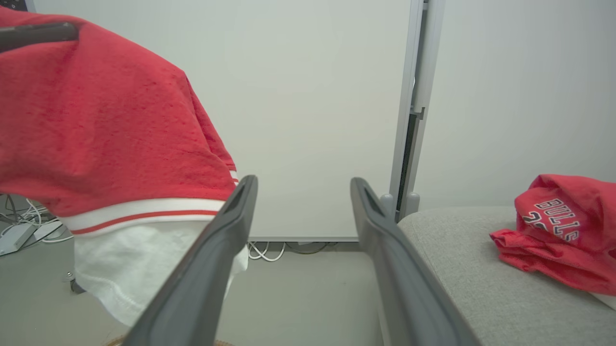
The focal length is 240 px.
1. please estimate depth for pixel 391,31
55.4 centimeters
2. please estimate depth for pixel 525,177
68.3 centimeters
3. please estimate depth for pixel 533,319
22.5 centimeters
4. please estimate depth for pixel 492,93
59.7 centimeters
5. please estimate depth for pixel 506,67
57.0 centimeters
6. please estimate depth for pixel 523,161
66.4 centimeters
